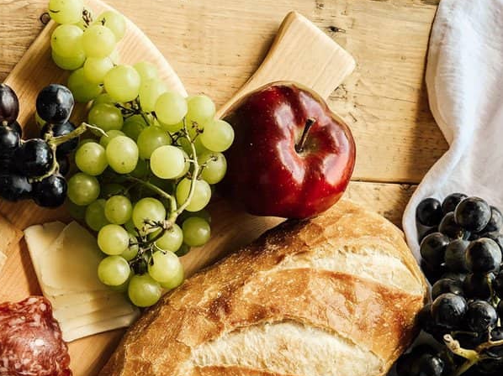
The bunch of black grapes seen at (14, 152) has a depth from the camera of 0.650 m.
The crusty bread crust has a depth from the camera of 0.676 m.
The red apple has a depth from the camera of 0.679 m.
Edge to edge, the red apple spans 0.076 m.
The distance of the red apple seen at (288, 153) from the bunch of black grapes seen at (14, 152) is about 0.159 m.
